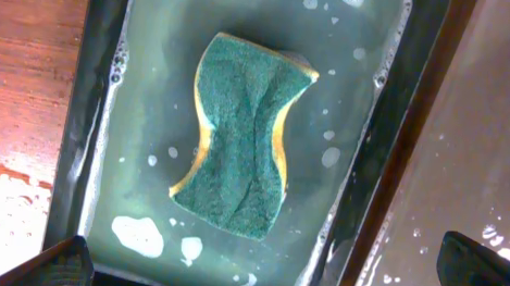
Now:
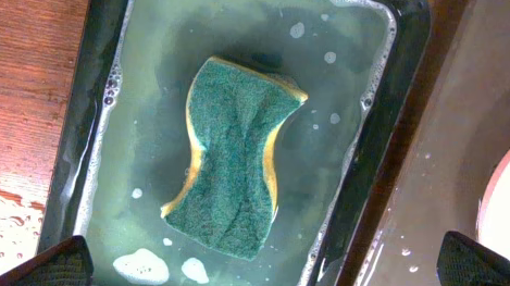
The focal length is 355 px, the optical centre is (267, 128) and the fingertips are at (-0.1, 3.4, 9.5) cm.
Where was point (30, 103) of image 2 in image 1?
[36, 82]
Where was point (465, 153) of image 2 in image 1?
[482, 134]
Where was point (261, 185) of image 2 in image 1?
[270, 164]
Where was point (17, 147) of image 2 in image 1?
[24, 126]
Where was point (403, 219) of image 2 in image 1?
[416, 201]
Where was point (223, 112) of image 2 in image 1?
[232, 89]
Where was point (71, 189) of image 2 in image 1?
[78, 169]
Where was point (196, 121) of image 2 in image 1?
[205, 99]
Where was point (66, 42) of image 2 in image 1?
[72, 19]
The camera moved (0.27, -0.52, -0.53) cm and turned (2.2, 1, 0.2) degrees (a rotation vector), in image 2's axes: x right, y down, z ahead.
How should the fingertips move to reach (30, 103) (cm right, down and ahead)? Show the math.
In image 1: (36, 82)
Lens distortion: small
Corrected for the turn = (36, 82) rotated by (-2.2, -1, -0.2) degrees = (28, 96)
Shift in y = 96 - 103 = -7 px, too small to triangulate
Estimated depth ≈ 24.1 cm
Right of the camera ≈ -16.3 cm
Down from the camera ≈ -1.7 cm
Offset = (right, down, depth) - fingertips = (-16.3, -1.7, 24.1) - (-0.1, 3.4, 9.5) = (-16.2, -5.1, 14.6) cm
Between the fingers? no
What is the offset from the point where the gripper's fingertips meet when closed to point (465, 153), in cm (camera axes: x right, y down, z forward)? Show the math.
In image 1: (482, 134)
Lens distortion: small
Corrected for the turn = (482, 134) rotated by (-2.2, -1, -0.2) degrees = (474, 147)
Shift in x = 474 - 465 = 9 px, too small to triangulate
Estimated depth ≈ 25.2 cm
Right of the camera ≈ 14.3 cm
Down from the camera ≈ 1.8 cm
Offset = (right, down, depth) - fingertips = (14.3, 1.8, 25.2) - (-0.1, 3.4, 9.5) = (14.4, -1.6, 15.7) cm
Between the fingers? no
